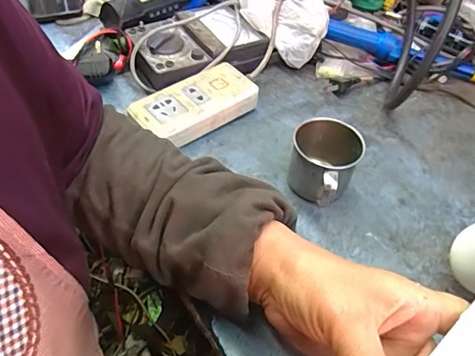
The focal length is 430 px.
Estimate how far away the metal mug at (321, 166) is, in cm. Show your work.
Edge pixels: (323, 117), (323, 205)
Real span ≈ 9.0 cm
Span in the image = 205 - 117 = 88 px
Depth = focal length * real span / span in the image = 430 * 9.0 / 88 = 44.0 cm
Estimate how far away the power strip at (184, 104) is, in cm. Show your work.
Edge pixels: (146, 129), (253, 82)
Real span ≈ 13.9 cm
Span in the image = sqrt((253 - 146)^2 + (129 - 82)^2) = 117 px
Depth = focal length * real span / span in the image = 430 * 13.9 / 117 = 51.1 cm
